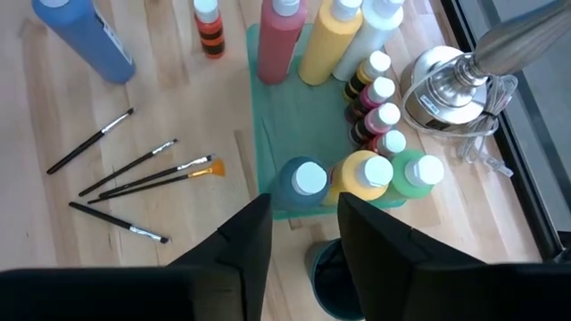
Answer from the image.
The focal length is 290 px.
In image terms, is the thin brush at pixel [217, 169] left of the end effector? Answer yes or no. yes
The paintbrush at pixel [100, 134] is on the left or the right of the end effector? left
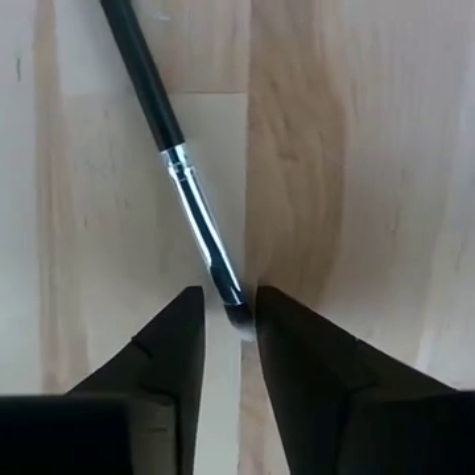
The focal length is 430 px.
In image terms, is the thin paintbrush left of the end effector? Answer yes or no. yes
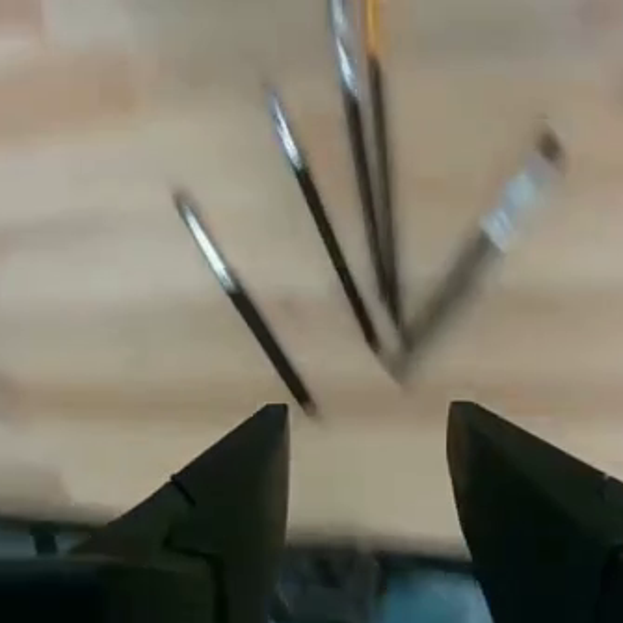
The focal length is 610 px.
In image terms, is the stray paintbrush at pixel [540, 170] left of the end effector? Answer yes or no. no
